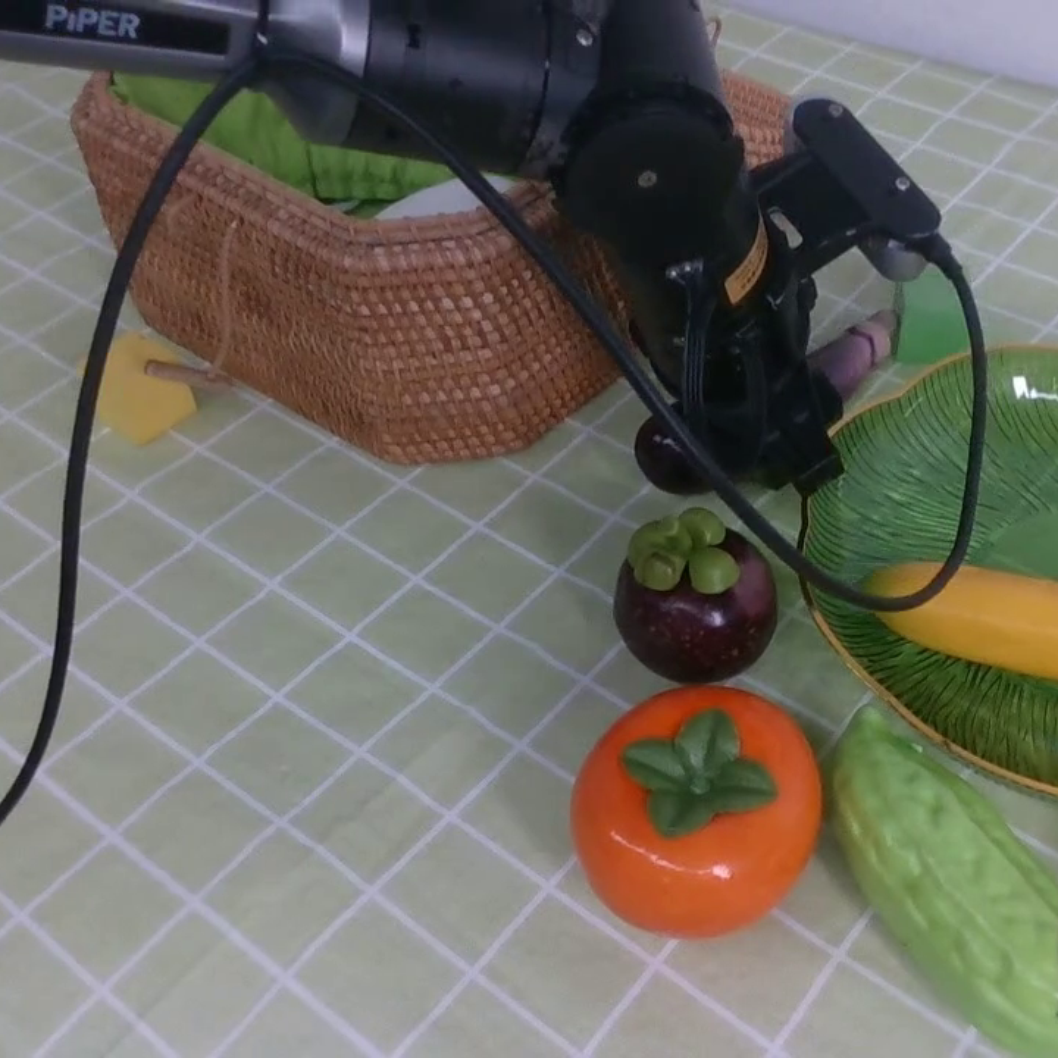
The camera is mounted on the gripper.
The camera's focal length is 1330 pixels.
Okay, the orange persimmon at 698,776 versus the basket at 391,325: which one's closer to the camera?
The orange persimmon
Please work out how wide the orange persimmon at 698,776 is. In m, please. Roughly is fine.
0.08m
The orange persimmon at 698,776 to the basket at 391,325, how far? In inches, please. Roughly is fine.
9in
